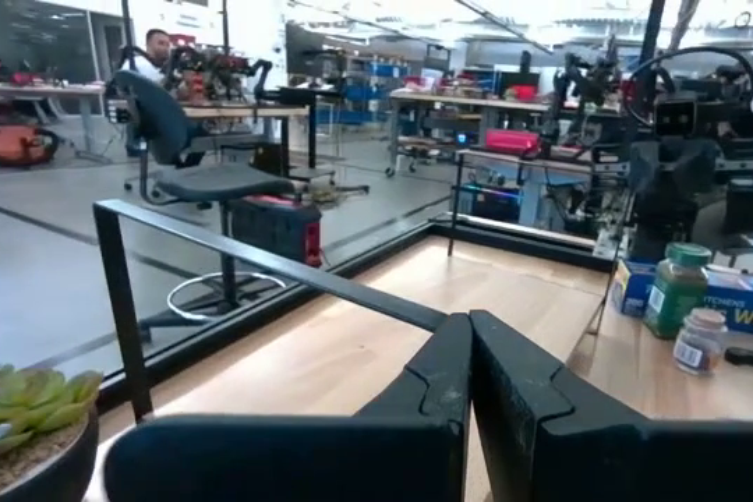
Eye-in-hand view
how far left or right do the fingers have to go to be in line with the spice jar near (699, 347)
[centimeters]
Best guess: 25.9 cm to the right.
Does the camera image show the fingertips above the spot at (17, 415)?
Yes.
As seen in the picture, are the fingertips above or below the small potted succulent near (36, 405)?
In the picture, the fingertips are above the small potted succulent near (36, 405).
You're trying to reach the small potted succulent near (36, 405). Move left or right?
Going by the photo, left.
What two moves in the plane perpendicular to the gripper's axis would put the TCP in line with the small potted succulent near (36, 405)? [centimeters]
Go 21.8 cm to the left and 10.0 cm down.
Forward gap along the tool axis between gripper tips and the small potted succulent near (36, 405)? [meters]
That'd be 0.098 m.
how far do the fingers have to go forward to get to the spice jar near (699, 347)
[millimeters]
Looks like 293 mm.
